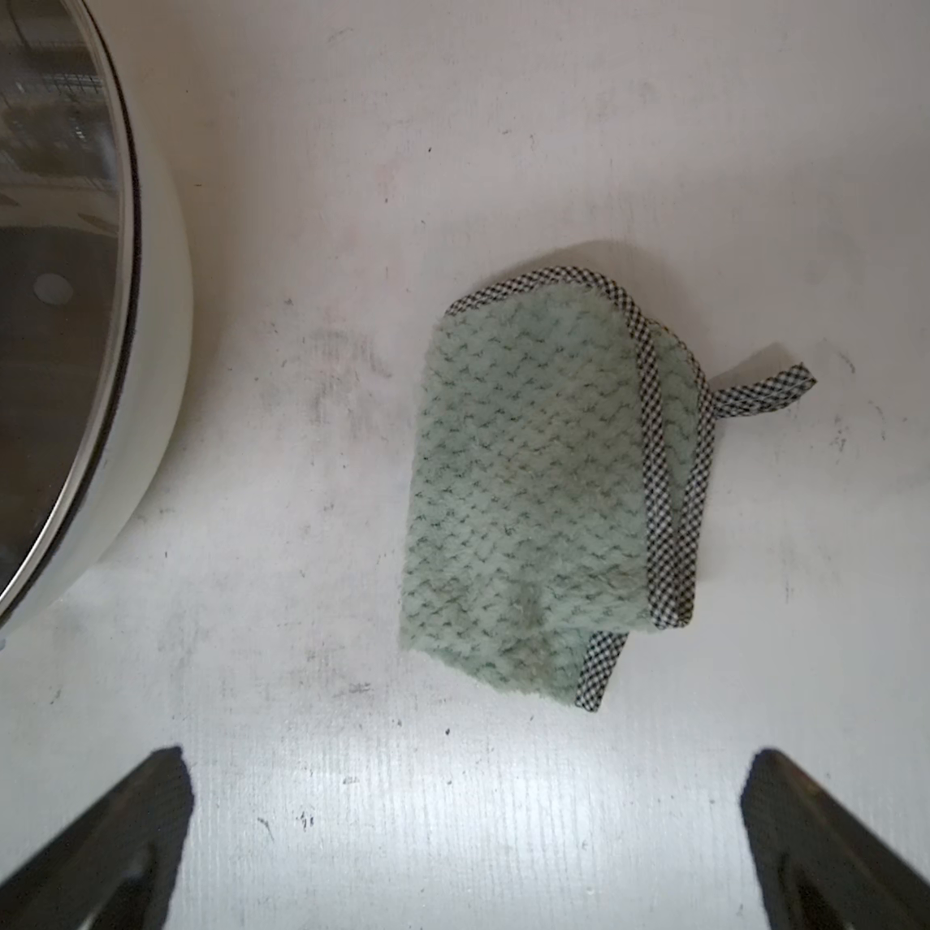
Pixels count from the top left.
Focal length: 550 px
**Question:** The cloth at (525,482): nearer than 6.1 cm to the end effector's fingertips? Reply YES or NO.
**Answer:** NO

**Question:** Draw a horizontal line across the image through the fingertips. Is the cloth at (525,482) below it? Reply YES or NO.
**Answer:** NO

